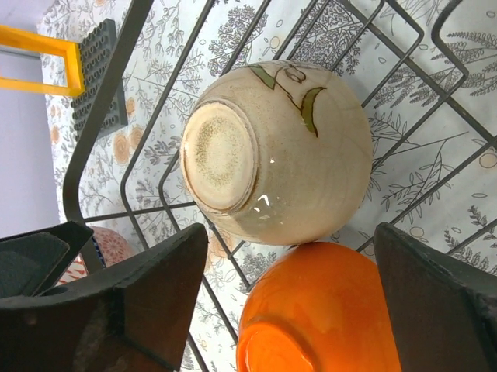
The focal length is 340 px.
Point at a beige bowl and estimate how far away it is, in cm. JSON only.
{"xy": [276, 141], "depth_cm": 15.1}
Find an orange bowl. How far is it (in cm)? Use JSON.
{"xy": [314, 317], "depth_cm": 16.4}
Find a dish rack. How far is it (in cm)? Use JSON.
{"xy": [491, 139], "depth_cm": 17.3}
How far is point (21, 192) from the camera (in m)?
0.570
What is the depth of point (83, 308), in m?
0.064
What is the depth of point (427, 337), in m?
0.093
